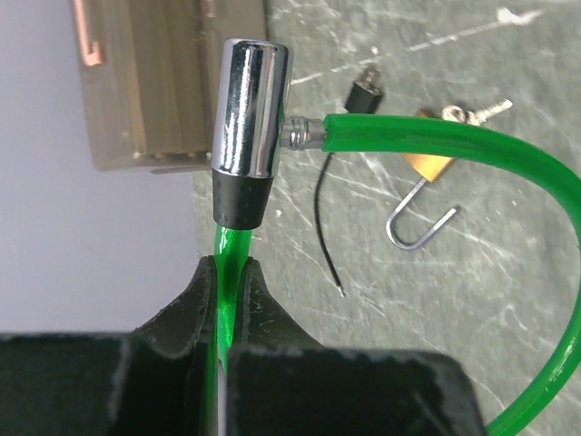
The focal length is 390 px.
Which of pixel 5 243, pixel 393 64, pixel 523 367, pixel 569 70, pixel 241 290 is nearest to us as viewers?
pixel 241 290

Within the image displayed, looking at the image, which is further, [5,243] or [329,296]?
[5,243]

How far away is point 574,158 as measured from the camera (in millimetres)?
320

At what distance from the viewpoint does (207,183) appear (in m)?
0.736

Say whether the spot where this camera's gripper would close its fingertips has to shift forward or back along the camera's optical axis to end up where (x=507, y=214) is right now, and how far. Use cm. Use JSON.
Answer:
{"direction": "forward", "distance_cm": 21.2}

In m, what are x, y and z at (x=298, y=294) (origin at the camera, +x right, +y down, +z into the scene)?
(0.010, 0.115, 0.589)

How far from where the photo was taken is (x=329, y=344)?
21.79 inches

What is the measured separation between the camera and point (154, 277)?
75.6 cm

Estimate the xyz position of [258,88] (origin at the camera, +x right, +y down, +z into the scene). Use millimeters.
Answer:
(-10, -37, 113)

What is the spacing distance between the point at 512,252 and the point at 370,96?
0.202 metres

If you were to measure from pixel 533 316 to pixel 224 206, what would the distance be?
1.111 feet

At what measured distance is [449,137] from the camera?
138 millimetres

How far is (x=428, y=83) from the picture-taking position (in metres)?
0.394

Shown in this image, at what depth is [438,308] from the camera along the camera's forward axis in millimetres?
424

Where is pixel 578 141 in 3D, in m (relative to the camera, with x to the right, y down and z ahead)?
(0.216, -0.058, 0.316)

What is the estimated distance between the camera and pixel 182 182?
2.564 feet

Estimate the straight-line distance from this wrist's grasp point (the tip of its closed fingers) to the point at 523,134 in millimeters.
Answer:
300

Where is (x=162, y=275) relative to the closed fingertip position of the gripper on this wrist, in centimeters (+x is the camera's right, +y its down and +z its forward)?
(-23.7, 9.8, 62.0)

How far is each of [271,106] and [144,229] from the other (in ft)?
2.232

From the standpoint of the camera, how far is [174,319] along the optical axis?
8.4 centimetres

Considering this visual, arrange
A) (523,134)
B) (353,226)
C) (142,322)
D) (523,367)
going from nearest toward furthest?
(523,134), (523,367), (353,226), (142,322)

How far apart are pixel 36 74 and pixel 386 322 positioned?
0.641 meters

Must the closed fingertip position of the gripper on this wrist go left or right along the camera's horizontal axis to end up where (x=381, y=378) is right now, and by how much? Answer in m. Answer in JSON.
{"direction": "right", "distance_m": 0.028}

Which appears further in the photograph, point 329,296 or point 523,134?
point 329,296

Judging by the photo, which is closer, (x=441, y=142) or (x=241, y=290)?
(x=241, y=290)

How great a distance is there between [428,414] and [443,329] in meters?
0.429

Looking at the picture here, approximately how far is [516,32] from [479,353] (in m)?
0.290
